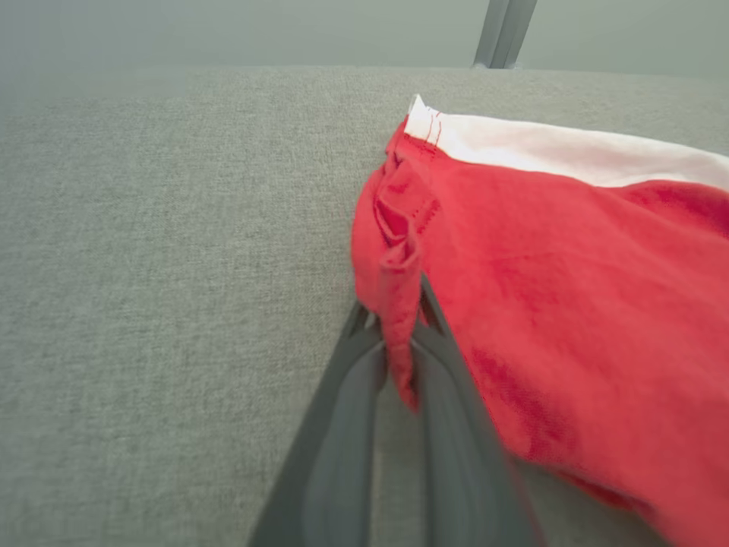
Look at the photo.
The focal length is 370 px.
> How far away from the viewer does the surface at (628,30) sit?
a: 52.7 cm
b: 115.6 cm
a
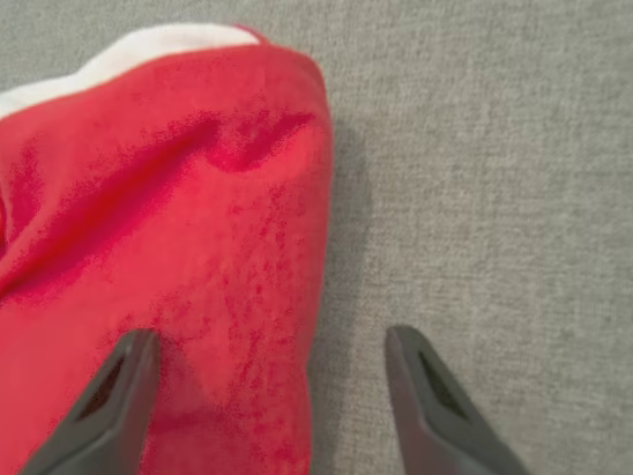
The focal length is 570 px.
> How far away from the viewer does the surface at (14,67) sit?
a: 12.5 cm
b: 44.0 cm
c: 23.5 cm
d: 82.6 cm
c
